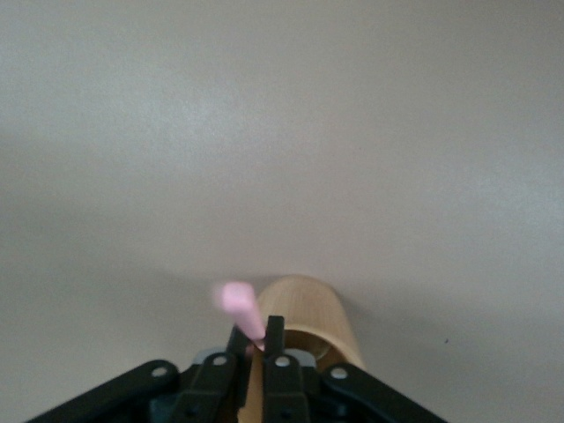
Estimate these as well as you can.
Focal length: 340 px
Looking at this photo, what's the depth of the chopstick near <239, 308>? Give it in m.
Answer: 0.115 m
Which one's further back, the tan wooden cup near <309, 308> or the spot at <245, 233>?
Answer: the spot at <245, 233>
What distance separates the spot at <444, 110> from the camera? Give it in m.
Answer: 0.282 m
